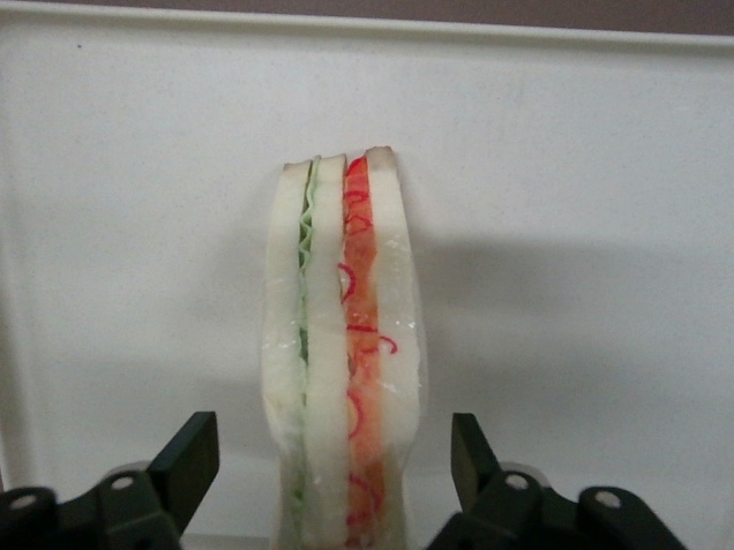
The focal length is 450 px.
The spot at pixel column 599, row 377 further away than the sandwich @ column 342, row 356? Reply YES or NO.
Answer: YES
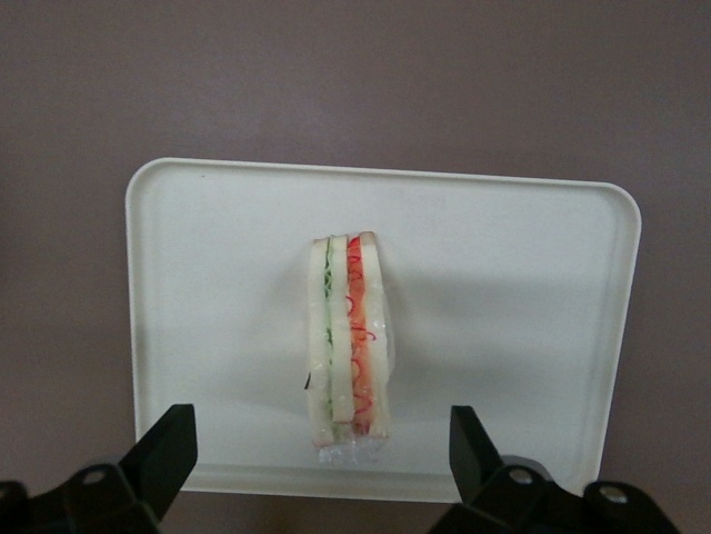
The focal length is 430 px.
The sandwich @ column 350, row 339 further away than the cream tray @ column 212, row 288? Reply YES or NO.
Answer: NO
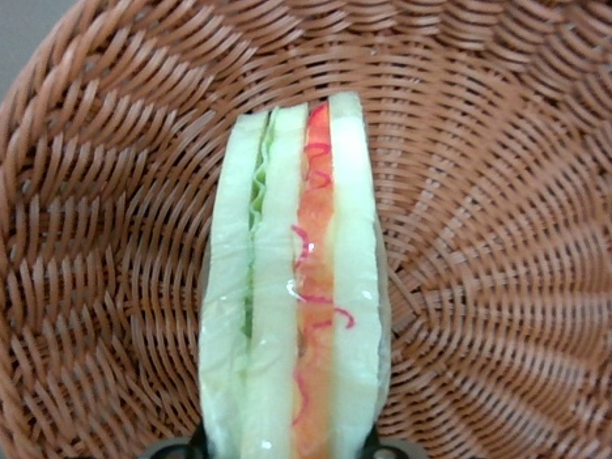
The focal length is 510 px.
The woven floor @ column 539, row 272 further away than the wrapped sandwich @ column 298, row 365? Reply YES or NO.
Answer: YES
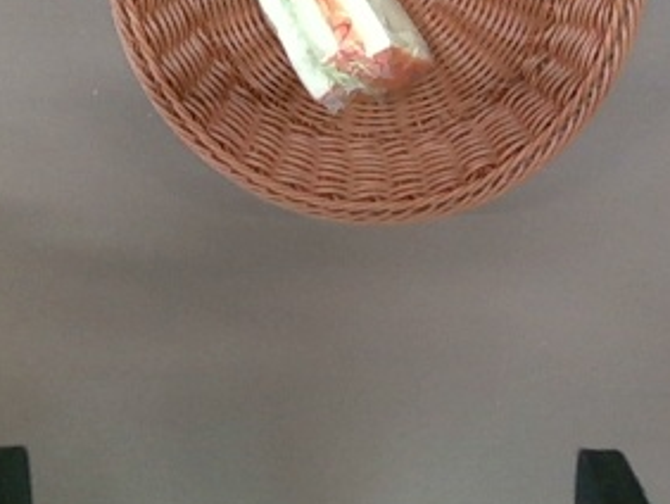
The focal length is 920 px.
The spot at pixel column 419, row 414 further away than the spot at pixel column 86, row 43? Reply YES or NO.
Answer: YES
